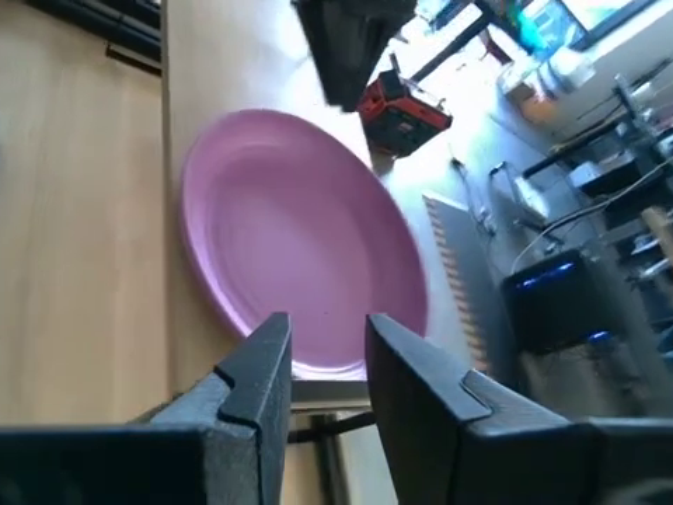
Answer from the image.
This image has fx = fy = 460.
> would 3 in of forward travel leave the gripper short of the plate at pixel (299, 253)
Yes.
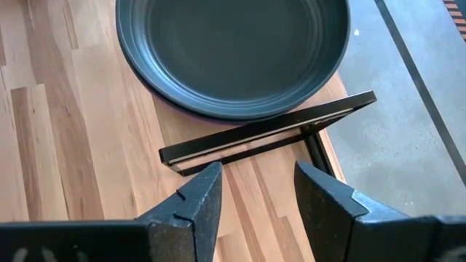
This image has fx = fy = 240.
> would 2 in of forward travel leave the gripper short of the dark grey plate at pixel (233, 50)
Yes.
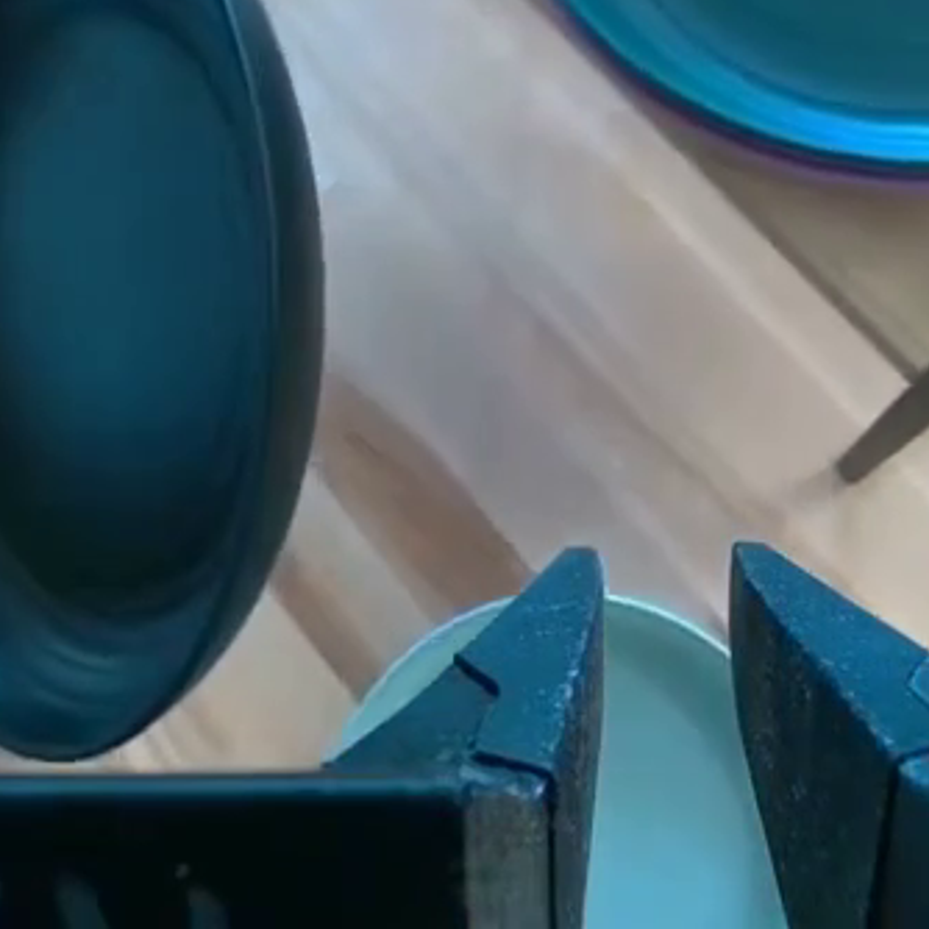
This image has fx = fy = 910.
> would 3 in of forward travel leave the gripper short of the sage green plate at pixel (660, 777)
Yes.
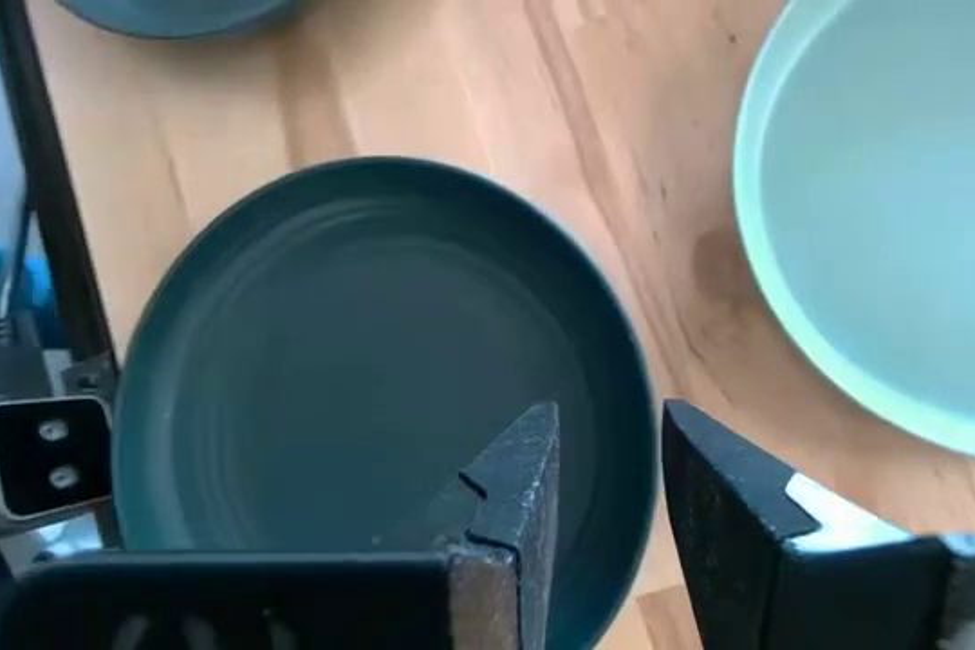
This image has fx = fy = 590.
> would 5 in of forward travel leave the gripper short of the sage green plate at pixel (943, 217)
No.
